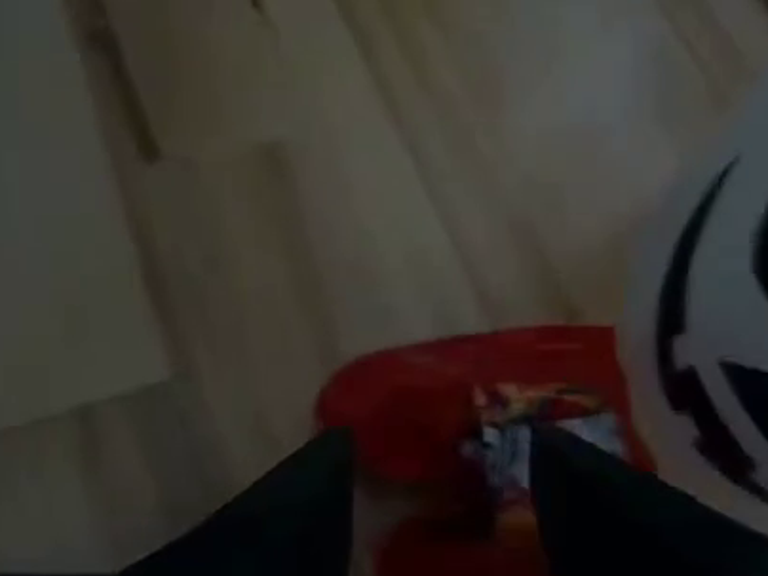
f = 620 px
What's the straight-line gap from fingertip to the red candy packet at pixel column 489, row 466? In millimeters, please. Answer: 11 mm
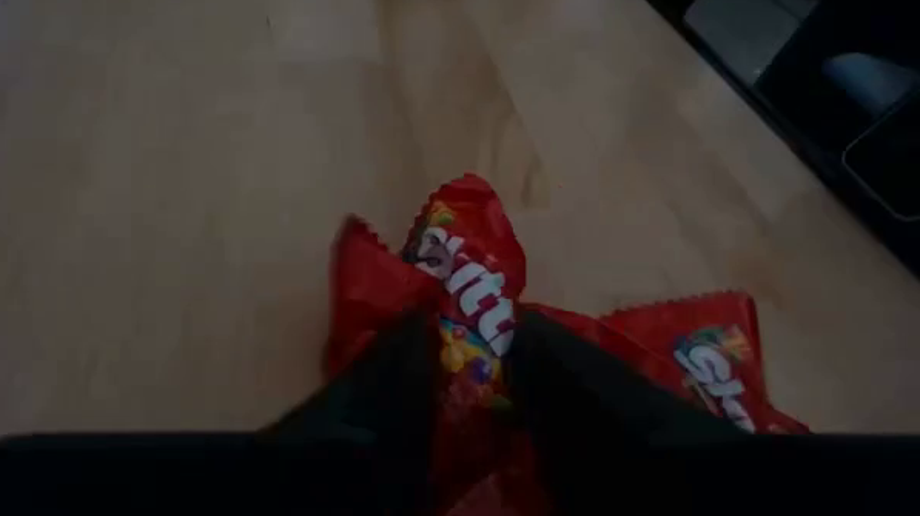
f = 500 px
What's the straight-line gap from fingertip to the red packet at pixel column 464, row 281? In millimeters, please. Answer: 13 mm
